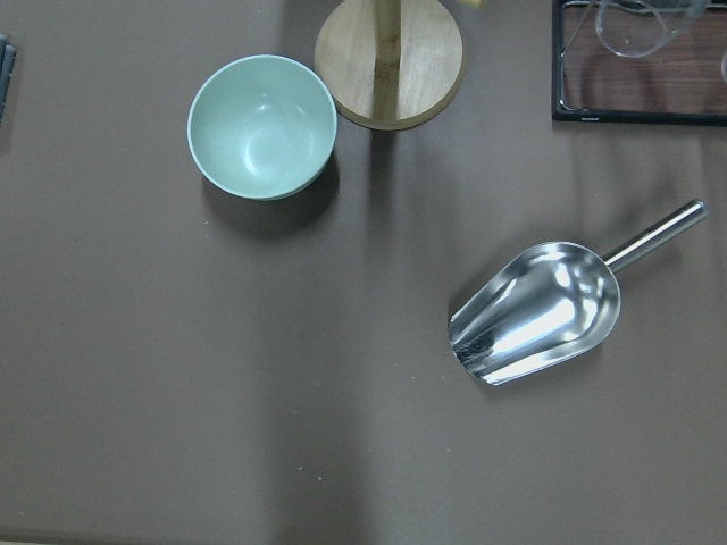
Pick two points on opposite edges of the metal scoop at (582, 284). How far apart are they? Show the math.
True span ≈ 8.8 cm
Opposite edges: (564, 242), (605, 338)
Apparent span = sqrt((605 - 564)^2 + (338 - 242)^2) = 104 px
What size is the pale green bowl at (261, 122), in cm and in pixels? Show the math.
True span ≈ 13.1 cm
Opposite edges: (190, 112), (332, 140)
Apparent span = sqrt((332 - 190)^2 + (140 - 112)^2) = 145 px
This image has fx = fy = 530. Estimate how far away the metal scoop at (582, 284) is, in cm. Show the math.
Distance from the camera = focal length * true span / apparent span = 530 * 8.8 / 104 = 44.8 cm
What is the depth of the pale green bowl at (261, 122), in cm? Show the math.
Distance from the camera = focal length * true span / apparent span = 530 * 13.1 / 145 = 47.9 cm
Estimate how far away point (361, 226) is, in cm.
50.4
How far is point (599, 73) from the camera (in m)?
0.51
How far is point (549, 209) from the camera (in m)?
0.50
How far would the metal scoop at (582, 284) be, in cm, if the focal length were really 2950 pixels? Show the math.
Distance from the camera = focal length * true span / apparent span = 2950 * 8.8 / 104 = 249.6 cm
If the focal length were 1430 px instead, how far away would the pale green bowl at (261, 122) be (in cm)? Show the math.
Distance from the camera = focal length * true span / apparent span = 1430 * 13.1 / 145 = 129.2 cm
